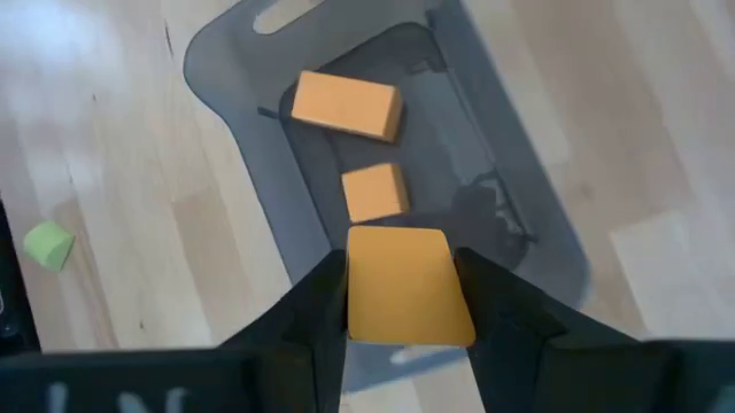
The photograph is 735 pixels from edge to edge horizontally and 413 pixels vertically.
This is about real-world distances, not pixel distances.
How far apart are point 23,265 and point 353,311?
1.359 ft

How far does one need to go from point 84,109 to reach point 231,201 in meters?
0.172

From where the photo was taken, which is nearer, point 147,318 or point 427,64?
point 427,64

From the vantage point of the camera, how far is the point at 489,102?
22.8 centimetres

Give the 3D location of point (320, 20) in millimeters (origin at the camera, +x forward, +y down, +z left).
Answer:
(259, -130, 31)

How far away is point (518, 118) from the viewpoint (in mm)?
223

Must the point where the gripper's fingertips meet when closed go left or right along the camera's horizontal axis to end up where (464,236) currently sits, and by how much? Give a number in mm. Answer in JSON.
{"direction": "right", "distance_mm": 50}

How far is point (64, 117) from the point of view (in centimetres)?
33.2

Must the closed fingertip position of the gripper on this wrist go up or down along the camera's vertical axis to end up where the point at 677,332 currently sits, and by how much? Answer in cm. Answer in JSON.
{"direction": "down", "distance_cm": 5.0}

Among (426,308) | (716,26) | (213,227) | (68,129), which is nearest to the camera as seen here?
(426,308)

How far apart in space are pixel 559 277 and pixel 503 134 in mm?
90

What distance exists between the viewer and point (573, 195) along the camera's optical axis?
0.706 feet

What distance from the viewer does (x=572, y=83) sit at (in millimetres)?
215

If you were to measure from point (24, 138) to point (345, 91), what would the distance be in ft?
1.095

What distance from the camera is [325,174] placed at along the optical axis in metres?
0.258

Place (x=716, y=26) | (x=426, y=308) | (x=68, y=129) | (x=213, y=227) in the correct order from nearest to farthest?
(x=426, y=308) → (x=716, y=26) → (x=213, y=227) → (x=68, y=129)

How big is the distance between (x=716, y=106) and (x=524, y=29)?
4.25 inches

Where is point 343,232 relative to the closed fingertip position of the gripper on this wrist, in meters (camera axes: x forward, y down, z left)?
(0.144, -0.001, 0.026)

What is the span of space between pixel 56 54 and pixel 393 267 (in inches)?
15.77

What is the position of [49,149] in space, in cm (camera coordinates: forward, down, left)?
(33.8, -5.2, 28.9)

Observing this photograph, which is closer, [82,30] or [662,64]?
[662,64]

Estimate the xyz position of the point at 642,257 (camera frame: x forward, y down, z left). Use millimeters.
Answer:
(205, 28, -153)

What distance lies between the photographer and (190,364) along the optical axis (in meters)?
0.035

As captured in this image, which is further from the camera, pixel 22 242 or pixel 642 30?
pixel 22 242

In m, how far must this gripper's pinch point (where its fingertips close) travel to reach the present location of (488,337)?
0.034

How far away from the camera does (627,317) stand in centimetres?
20.8

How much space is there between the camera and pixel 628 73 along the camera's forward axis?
0.207m
